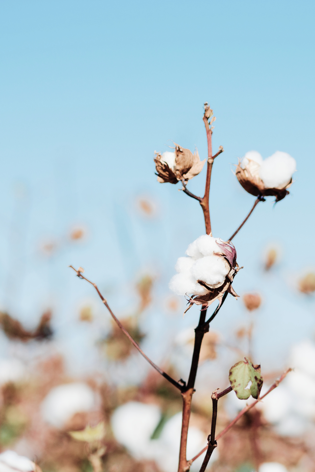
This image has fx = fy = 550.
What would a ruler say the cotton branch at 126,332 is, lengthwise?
14cm
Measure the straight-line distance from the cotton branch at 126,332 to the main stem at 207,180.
15cm
